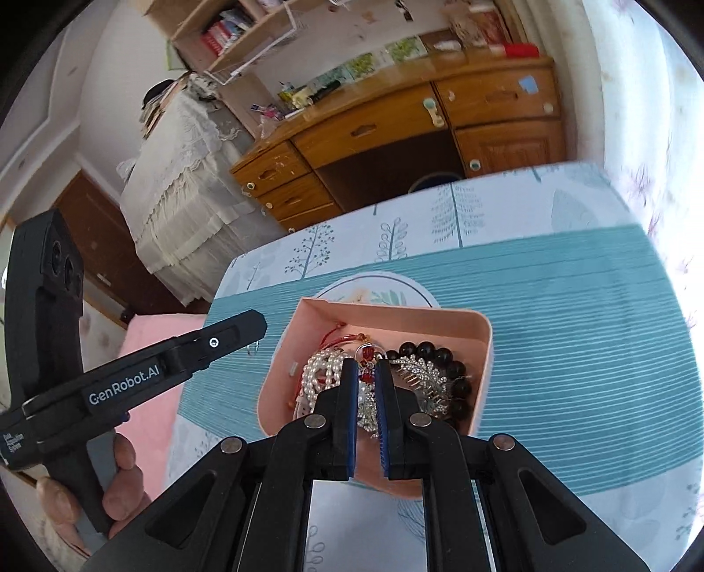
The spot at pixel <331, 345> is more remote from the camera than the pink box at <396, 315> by 5.4 centimeters.
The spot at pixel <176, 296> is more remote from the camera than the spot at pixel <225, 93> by 125.9 centimeters.
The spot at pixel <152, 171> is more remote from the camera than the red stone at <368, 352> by 83.7 centimeters.
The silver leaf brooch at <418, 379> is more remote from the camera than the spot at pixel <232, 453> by 13.4 centimeters.
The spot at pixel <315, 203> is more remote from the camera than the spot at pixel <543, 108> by 56.4 centimeters.
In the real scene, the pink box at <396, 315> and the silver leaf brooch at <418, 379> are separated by 5.3 centimeters, point to point.
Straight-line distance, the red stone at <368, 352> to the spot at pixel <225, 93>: 130.7 centimeters.
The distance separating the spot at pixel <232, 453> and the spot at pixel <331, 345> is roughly 20.7 centimeters.
